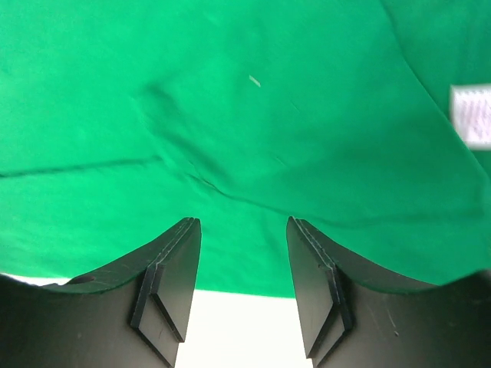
Question: In this frame, does nudging the gripper right put more distance between it and the white neck label at (469, 115)?
Answer: no

Question: To get to the white neck label at (469, 115) in this view, which way must the green hem at (245, 115) slide, left or right?
Answer: right

